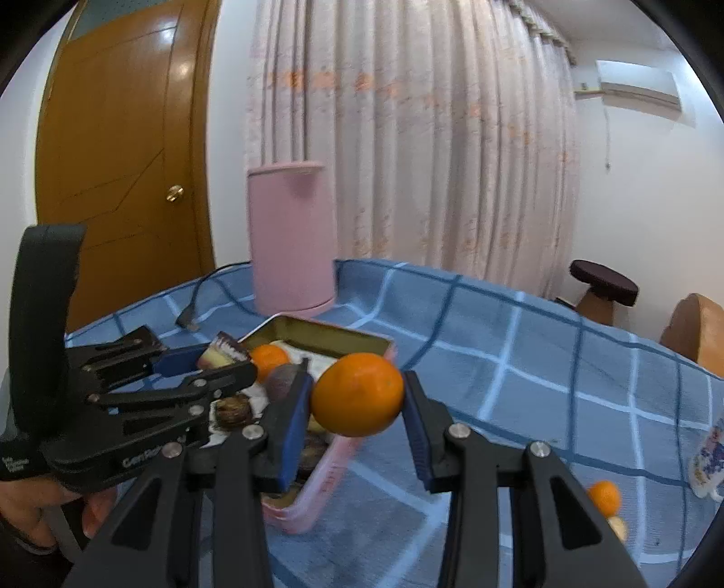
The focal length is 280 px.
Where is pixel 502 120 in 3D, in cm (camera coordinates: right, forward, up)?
(84.0, 112.5, 107.3)

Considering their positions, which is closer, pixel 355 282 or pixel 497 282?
pixel 355 282

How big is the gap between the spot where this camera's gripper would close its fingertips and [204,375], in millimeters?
85

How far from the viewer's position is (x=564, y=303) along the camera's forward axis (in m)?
2.037

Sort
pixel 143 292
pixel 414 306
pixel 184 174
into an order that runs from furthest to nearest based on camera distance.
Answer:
pixel 143 292
pixel 184 174
pixel 414 306

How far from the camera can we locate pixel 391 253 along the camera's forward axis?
1.262 meters

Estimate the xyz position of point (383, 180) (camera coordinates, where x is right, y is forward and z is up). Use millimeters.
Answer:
(129, 1080, 549)

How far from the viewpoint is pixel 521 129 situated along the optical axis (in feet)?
3.945

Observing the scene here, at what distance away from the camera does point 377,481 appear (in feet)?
0.606

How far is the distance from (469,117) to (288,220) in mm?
1244

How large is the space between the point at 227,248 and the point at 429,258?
951 mm

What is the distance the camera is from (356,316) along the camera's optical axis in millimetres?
422

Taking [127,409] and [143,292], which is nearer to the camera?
[127,409]

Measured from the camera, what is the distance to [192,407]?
0.105m

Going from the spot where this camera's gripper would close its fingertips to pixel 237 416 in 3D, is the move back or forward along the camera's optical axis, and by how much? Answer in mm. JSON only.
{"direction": "forward", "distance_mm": 85}

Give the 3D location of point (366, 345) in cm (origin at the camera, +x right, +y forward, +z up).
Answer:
(1.4, 29.5, -3.8)

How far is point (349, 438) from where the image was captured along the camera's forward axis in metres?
0.181

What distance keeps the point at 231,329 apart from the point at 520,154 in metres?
1.797

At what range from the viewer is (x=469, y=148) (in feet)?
3.624

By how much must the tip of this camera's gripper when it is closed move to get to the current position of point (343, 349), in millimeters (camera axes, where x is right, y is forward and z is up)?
(-13, 183, -9)

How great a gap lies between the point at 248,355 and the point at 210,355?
2.6 cm

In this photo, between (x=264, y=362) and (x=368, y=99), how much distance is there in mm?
1065

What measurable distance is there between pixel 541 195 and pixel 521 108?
26.65 inches

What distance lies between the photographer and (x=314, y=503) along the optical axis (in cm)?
14.3

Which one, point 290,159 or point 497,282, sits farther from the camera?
point 497,282

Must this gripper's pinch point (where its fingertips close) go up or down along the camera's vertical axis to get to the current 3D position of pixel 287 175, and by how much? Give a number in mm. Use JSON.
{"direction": "up", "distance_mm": 212}

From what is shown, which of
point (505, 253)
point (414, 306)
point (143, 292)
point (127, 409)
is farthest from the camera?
point (505, 253)
